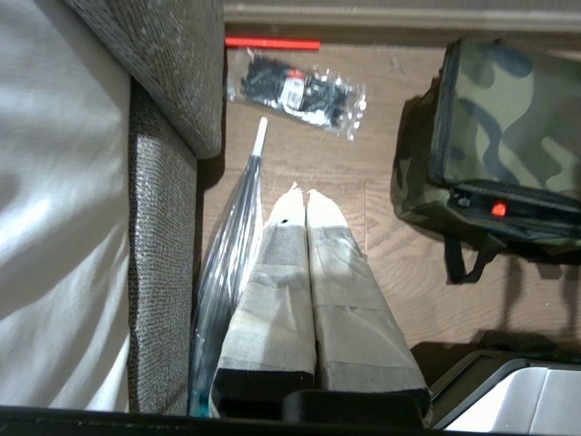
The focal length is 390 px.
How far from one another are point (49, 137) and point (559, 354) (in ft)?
1.631

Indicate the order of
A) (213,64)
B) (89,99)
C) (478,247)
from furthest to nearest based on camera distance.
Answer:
(478,247) > (213,64) > (89,99)

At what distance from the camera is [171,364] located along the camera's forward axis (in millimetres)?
411

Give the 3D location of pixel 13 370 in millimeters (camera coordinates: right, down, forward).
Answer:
(-125, 69, 166)

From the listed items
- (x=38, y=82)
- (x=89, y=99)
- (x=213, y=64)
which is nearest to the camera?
(x=38, y=82)

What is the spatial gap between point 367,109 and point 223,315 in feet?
1.376

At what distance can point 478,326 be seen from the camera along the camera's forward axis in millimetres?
645

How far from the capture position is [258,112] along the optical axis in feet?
2.219

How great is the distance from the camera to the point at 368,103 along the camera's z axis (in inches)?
27.13

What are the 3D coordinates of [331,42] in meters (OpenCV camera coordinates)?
(0.068, -0.308, 0.693)

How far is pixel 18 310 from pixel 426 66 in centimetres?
71.2

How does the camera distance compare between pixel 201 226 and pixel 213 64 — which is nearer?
pixel 213 64

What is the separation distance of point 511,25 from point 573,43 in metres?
0.129

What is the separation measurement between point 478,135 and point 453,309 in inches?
11.35

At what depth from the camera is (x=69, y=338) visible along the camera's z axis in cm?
20.9

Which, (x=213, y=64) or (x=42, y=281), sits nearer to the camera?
(x=42, y=281)

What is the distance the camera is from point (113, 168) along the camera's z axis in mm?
275

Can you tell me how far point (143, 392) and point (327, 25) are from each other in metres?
0.604

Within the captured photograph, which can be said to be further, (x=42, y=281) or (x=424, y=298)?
(x=424, y=298)

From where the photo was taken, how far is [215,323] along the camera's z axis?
0.567 metres

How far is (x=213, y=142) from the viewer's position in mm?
498

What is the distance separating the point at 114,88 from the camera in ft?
0.904

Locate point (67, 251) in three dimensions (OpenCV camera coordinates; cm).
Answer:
(-12.6, 1.9, 21.2)
